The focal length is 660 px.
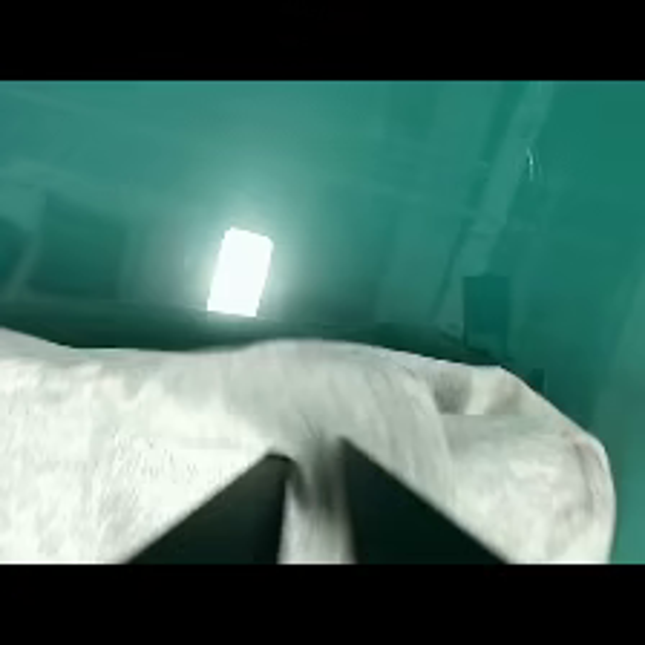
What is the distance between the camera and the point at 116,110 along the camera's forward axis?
0.256 meters

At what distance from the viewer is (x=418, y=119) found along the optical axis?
0.876 ft

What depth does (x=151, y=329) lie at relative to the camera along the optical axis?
262 mm

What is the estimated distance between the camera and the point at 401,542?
0.363 feet

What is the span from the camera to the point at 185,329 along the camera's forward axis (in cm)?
26.3

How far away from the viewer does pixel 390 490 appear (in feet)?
0.434

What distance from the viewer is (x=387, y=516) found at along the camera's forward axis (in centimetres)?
12.1

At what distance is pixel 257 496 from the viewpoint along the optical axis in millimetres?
129

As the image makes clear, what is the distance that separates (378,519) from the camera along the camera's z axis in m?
0.122
